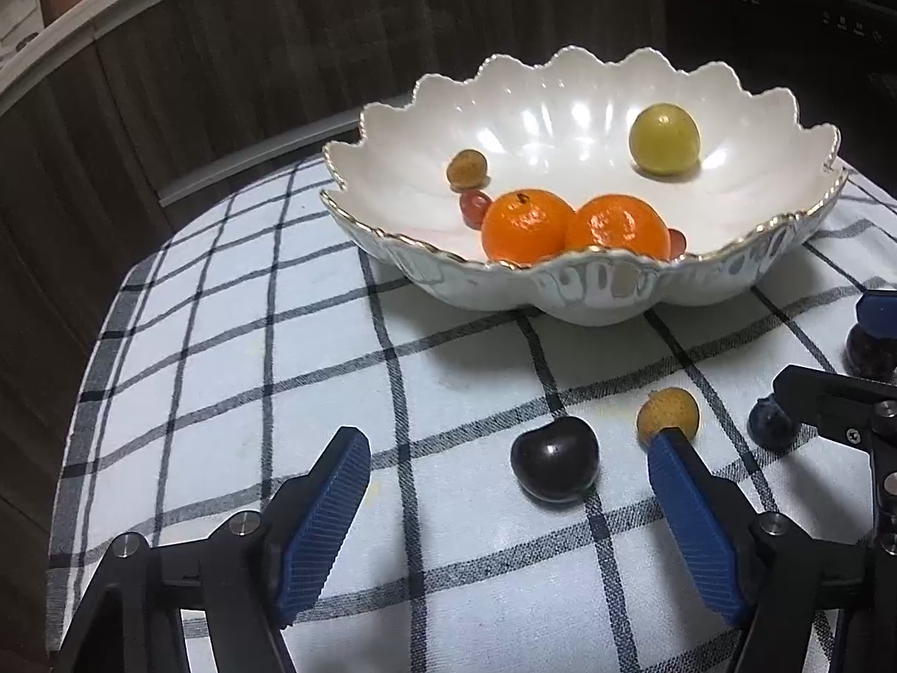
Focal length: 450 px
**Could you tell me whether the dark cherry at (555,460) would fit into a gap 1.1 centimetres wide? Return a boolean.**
false

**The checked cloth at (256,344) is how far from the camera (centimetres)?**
about 21.5 centimetres

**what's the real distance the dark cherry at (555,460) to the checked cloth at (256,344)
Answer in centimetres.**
about 17.0 centimetres

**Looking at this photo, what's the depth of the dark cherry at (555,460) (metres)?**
about 0.135 metres

